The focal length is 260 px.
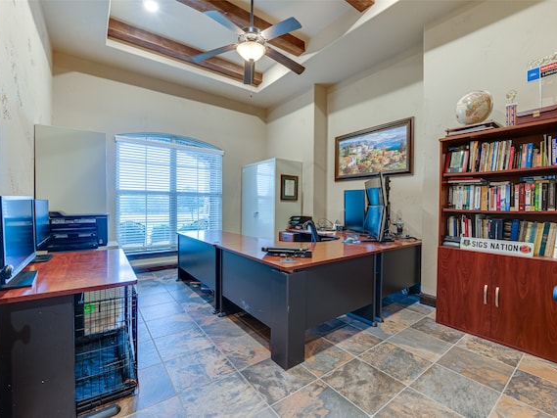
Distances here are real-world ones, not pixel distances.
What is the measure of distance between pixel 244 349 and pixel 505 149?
2.76 metres

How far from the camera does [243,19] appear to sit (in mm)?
3298

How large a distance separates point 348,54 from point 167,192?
3.66 meters

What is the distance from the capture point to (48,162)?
9.58 feet

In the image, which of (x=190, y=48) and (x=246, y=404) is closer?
(x=246, y=404)

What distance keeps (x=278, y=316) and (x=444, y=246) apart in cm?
181

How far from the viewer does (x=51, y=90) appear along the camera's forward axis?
12.1 ft

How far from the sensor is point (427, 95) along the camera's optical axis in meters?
3.00

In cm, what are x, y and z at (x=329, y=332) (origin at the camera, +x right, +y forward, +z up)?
(47, 240, -112)

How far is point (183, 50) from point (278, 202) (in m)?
2.79

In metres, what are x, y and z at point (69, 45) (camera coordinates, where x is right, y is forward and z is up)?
(-2.82, 3.64, 2.20)

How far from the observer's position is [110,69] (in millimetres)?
4194

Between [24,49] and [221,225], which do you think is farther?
[221,225]

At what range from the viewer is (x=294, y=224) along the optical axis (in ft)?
15.3

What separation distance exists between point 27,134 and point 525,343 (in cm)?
463

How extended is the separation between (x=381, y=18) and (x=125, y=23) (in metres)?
3.33

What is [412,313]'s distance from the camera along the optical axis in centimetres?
278

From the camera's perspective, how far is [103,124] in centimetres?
415

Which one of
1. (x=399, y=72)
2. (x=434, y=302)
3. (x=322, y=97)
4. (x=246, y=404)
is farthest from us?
(x=322, y=97)

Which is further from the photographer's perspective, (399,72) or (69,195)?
(399,72)

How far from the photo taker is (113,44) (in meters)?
3.70

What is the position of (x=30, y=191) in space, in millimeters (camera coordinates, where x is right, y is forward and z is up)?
(-2459, 2697, 175)

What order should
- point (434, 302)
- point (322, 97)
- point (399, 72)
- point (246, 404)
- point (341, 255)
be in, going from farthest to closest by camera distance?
point (322, 97)
point (399, 72)
point (434, 302)
point (341, 255)
point (246, 404)
